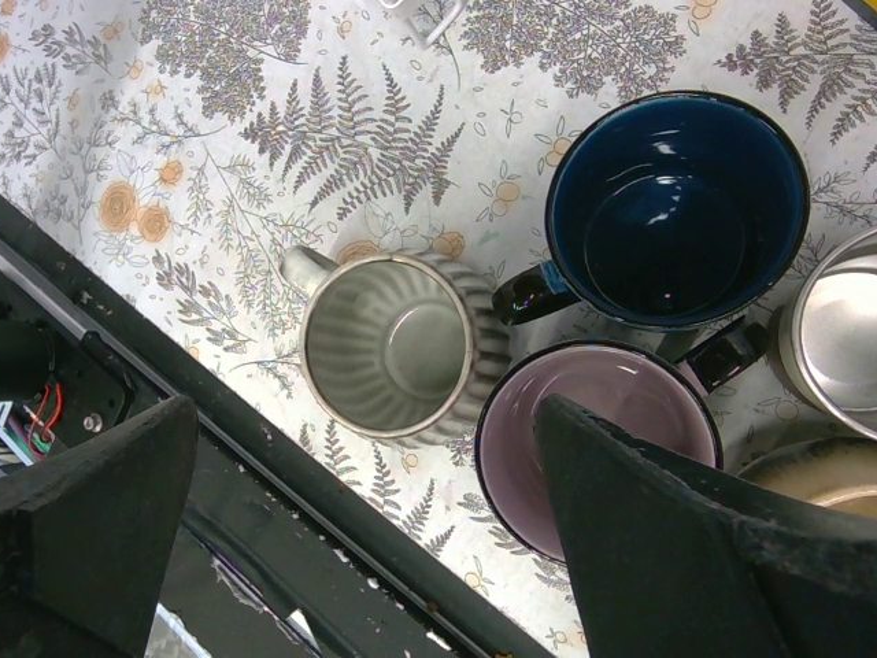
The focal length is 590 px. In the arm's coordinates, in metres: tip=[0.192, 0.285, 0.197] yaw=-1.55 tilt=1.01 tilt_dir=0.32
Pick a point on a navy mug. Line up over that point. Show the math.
Navy mug: at (680, 191)
Where the gripper would land: (493, 395)
Offset right in the image ≈ 0.081 m
Offset up in the image ≈ 0.097 m
Image right, in the arm's axes = (cos(yaw), sin(yaw)) = (cos(-1.55), sin(-1.55)) = (0.021, -1.000)
Image up, in the arm's axes = (-sin(yaw), cos(yaw)) = (1.000, 0.021)
Move = offset right × image right + offset up × image up = 0.081 × (0.021, -1.000) + 0.097 × (1.000, 0.021) = (0.099, -0.079) m
Goal = tip + move = (0.192, 0.285) + (0.099, -0.079) = (0.291, 0.206) m
Distance to move = √(0.099² + (-0.079)²) = 0.127 m
Lined up already (within 0.02 m)? 0.127 ≥ 0.02, so no
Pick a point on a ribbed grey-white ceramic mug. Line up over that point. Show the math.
Ribbed grey-white ceramic mug: at (404, 336)
Where the gripper would land: (493, 395)
Offset right in the image ≈ -0.065 m
Offset up in the image ≈ 0.032 m
Image right, in the arm's axes = (cos(yaw), sin(yaw)) = (cos(-1.55), sin(-1.55)) = (0.021, -1.000)
Image up, in the arm's axes = (-sin(yaw), cos(yaw)) = (1.000, 0.021)
Move = offset right × image right + offset up × image up = -0.065 × (0.021, -1.000) + 0.032 × (1.000, 0.021) = (0.031, 0.066) m
Goal = tip + move = (0.192, 0.285) + (0.031, 0.066) = (0.223, 0.351) m
Distance to move = √(0.031² + 0.066²) = 0.073 m
Lined up already (within 0.02 m)? 0.073 ≥ 0.02, so no
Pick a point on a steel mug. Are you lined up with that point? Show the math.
Steel mug: at (861, 355)
Where the gripper would land: (493, 395)
Offset right in the image ≈ 0.150 m
Offset up in the image ≈ 0.017 m
Image right, in the arm's axes = (cos(yaw), sin(yaw)) = (cos(-1.55), sin(-1.55)) = (0.021, -1.000)
Image up, in the arm's axes = (-sin(yaw), cos(yaw)) = (1.000, 0.021)
Move = offset right × image right + offset up × image up = 0.150 × (0.021, -1.000) + 0.017 × (1.000, 0.021) = (0.020, -0.150) m
Goal = tip + move = (0.192, 0.285) + (0.020, -0.150) = (0.212, 0.135) m
Distance to move = √(0.020² + (-0.150)²) = 0.151 m
Lined up (within 0.02 m)? 0.151 ≥ 0.02, so no
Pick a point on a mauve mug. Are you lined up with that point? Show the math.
Mauve mug: at (639, 391)
Where the gripper would land: (493, 395)
Offset right in the image ≈ 0.061 m
Offset up in the image ≈ 0.002 m
Image right, in the arm's axes = (cos(yaw), sin(yaw)) = (cos(-1.55), sin(-1.55)) = (0.021, -1.000)
Image up, in the arm's axes = (-sin(yaw), cos(yaw)) = (1.000, 0.021)
Move = offset right × image right + offset up × image up = 0.061 × (0.021, -1.000) + 0.002 × (1.000, 0.021) = (0.003, -0.061) m
Goal = tip + move = (0.192, 0.285) + (0.003, -0.061) = (0.195, 0.224) m
Distance to move = √(0.003² + (-0.061)²) = 0.061 m
Lined up (within 0.02 m)? 0.061 ≥ 0.02, so no
